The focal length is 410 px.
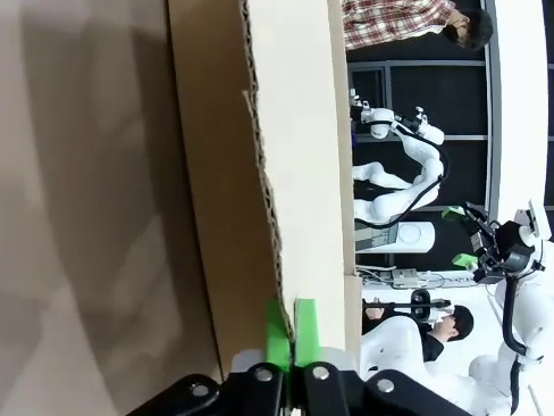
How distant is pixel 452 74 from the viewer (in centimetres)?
413.5

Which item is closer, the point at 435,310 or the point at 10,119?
the point at 10,119

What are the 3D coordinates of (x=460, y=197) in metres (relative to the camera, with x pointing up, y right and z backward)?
(0.134, 2.197, -4.608)

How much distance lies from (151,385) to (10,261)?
0.12 meters

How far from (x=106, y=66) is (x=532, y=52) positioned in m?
4.73

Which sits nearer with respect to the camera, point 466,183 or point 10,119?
point 10,119

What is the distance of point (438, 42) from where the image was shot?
159.85 inches

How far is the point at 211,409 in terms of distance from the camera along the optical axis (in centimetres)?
9.5

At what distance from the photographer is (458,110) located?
4265mm

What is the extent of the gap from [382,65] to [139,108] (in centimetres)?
452.8

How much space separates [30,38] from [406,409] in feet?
0.56

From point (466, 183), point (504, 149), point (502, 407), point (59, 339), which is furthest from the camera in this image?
point (466, 183)

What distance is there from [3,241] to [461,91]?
188.37 inches

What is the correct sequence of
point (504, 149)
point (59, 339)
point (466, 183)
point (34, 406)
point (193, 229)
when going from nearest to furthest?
point (34, 406), point (59, 339), point (193, 229), point (504, 149), point (466, 183)

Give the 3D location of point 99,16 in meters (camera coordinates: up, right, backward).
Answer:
(0.089, -0.082, -0.165)

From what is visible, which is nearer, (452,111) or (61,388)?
(61,388)

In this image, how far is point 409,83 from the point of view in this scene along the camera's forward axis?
14.159 ft

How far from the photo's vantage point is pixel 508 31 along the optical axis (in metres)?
3.59

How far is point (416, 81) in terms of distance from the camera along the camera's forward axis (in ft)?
14.05

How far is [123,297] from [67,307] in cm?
4.1

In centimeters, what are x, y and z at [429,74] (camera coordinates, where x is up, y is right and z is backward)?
(148.6, 169.5, -420.6)

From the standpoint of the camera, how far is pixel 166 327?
8.86 inches

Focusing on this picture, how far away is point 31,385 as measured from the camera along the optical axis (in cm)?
11.7
